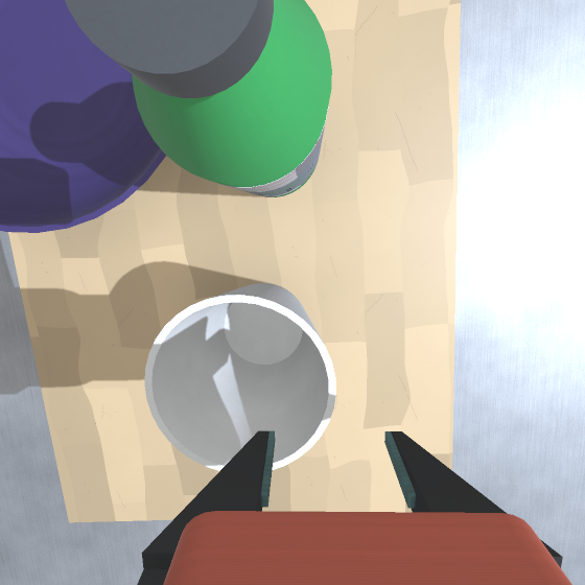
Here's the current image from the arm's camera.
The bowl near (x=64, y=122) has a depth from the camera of 223 millimetres.
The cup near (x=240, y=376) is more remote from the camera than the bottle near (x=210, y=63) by 172 millimetres.
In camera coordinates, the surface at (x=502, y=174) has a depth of 226 millimetres.
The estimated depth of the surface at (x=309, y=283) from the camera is 241 millimetres.
